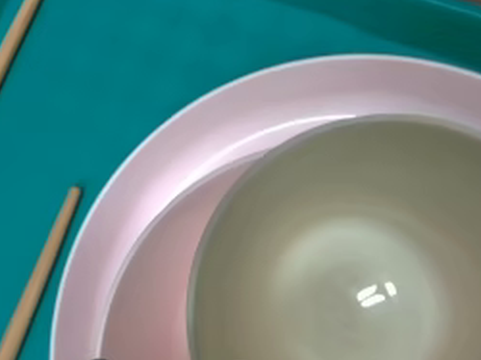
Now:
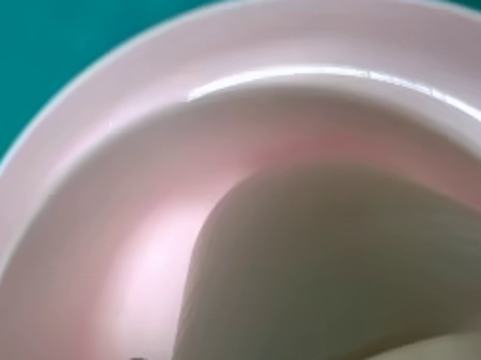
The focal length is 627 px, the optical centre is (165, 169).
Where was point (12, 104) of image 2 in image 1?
[107, 139]
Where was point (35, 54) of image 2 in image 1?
[127, 100]
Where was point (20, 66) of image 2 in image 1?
[114, 108]
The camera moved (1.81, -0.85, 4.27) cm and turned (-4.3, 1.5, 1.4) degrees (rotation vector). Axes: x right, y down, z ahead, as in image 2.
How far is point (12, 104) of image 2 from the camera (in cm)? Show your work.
Same point in image 1: (107, 139)
Lens distortion: small
Corrected for the turn = (107, 139) rotated by (4.3, -1.5, -1.4) degrees = (89, 93)
Disparity in x = 89 − 12 = 77 px
Pixels from centre = 89 − 165 = -76 px
Depth = (focal length × move right − pixels from centre × move ahead) ÷ disparity = (627 × 1.81 − (-76) × 4.27) ÷ 77 = (1134.87 − (-324.52)) ÷ 77 = 1459.39 ÷ 77 = 19.0 cm
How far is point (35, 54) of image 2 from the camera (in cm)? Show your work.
Same point in image 1: (127, 100)
Lens distortion: small
Corrected for the turn = (127, 100) rotated by (4.3, -1.5, -1.4) degrees = (108, 53)
Disparity in x = 108 − 35 = 73 px
Pixels from centre = 108 − 165 = -57 px
Depth = (focal length × move right − pixels from centre × move ahead) ÷ disparity = (627 × 1.81 − (-57) × 4.27) ÷ 73 = (1134.87 − (-243.39)) ÷ 73 = 1378.26 ÷ 73 = 18.9 cm
